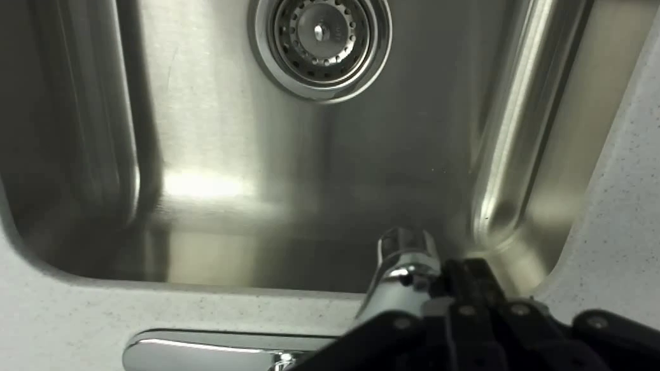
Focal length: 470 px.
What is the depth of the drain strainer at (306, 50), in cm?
42.6
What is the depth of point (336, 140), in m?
0.458
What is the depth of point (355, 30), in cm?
42.5
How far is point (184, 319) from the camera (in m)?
0.344
